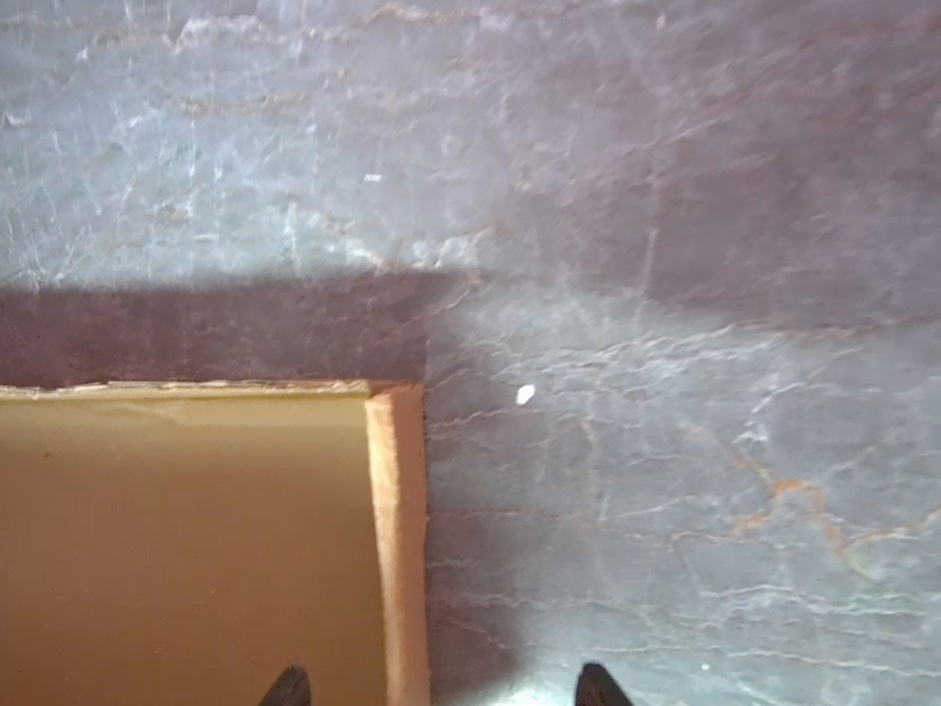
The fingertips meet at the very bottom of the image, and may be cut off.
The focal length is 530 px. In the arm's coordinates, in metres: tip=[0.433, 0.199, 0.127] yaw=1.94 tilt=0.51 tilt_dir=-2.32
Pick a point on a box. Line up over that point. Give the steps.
Box: at (34, 582)
Spot straight below the gripper: (501, 532)
Gap right in the image ≈ -0.218 m
Gap up in the image ≈ -0.031 m
Image right, in the arm's axes = (cos(yaw), sin(yaw)) = (cos(1.94), sin(1.94)) = (-0.361, 0.933)
Image up, in the arm's axes = (-sin(yaw), cos(yaw)) = (-0.933, -0.361)
Move = gap right × image right + gap up × image up = -0.218 × (-0.361, 0.933) + (-0.031) × (-0.933, -0.361) = (0.108, -0.192) m
Goal = tip + move = (0.433, 0.199) + (0.108, -0.192) = (0.541, 0.007) m
Length of the move = √(0.108² + (-0.192)²) = 0.220 m
Lined up before the move (within 0.02 m)? 0.220 ≥ 0.02, so no
